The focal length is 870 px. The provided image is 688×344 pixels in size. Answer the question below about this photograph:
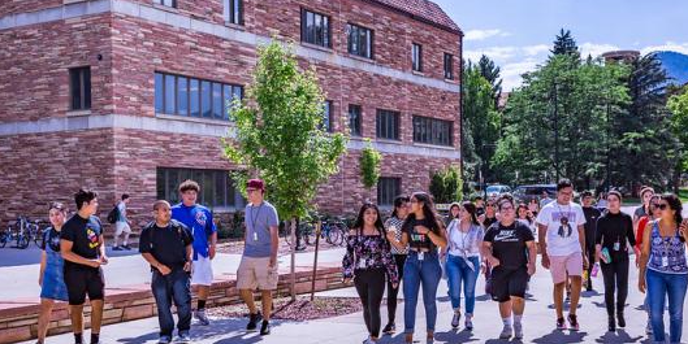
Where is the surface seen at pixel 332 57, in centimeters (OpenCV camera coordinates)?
(-48, -470, 3566)

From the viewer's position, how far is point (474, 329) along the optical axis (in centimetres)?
1086

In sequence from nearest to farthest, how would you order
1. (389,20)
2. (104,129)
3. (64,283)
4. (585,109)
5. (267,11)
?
(64,283) < (104,129) < (267,11) < (389,20) < (585,109)

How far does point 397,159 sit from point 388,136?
1.15 m

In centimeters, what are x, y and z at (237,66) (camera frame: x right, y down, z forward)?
(-376, -372, 3067)

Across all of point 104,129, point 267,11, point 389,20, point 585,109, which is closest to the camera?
point 104,129

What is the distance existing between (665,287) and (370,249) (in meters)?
3.03

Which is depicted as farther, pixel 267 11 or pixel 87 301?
pixel 267 11

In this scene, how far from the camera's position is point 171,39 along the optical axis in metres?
27.9

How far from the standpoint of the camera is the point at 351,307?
43.2ft

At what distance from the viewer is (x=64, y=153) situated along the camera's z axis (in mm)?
27050

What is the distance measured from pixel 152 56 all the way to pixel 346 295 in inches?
592

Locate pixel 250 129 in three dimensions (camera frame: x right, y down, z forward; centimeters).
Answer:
(-159, -73, 1479)

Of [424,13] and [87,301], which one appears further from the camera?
[424,13]

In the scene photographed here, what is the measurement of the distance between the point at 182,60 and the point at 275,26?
523cm

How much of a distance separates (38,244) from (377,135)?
56.6 ft

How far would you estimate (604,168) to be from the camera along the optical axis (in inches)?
2600

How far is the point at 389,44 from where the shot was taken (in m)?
39.7

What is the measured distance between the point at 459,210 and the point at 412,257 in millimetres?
2741

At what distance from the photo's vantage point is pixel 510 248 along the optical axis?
999 centimetres

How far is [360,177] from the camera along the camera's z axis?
36.9 meters

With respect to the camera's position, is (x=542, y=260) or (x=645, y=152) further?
(x=645, y=152)

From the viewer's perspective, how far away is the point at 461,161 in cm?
4612
